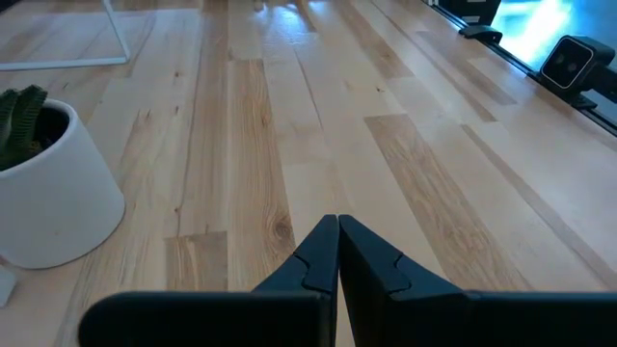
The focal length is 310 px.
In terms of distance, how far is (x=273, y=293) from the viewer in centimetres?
3.6

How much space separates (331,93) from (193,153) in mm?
164

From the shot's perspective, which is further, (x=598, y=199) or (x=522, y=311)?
(x=598, y=199)

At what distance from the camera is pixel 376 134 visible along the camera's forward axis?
299 mm

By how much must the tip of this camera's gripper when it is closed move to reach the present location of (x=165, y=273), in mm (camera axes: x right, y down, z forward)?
(-100, 41, 84)

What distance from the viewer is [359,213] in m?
0.231

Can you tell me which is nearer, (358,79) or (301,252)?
(301,252)

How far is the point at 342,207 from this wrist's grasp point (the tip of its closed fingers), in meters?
0.126

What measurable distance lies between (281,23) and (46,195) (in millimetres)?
434

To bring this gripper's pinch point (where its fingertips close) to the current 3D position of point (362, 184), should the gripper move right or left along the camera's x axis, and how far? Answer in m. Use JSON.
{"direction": "right", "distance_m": 0.032}

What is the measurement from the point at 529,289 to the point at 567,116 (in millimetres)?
237

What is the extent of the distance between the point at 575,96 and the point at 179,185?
0.421m

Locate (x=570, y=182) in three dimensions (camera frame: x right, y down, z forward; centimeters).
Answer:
(21.8, 0.5, 25.9)

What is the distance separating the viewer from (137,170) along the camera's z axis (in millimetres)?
256

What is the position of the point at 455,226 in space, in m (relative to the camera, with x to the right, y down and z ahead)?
(0.105, 0.036, 0.225)

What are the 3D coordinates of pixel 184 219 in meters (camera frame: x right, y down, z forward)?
(-0.090, 0.030, 0.223)

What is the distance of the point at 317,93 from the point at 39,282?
283mm

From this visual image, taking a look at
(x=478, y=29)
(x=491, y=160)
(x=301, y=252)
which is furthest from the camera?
(x=478, y=29)

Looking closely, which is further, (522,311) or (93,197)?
(93,197)

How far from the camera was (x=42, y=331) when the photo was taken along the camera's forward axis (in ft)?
0.549

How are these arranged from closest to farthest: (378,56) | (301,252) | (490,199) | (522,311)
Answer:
(522,311) → (301,252) → (490,199) → (378,56)

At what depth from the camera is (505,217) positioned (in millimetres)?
232

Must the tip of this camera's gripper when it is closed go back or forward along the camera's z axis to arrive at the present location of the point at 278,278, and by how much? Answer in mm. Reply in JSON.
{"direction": "back", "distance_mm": 46}

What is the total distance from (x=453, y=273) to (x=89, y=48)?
0.507m

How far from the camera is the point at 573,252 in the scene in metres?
0.211

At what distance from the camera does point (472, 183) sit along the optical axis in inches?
10.06

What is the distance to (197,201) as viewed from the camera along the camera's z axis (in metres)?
0.235
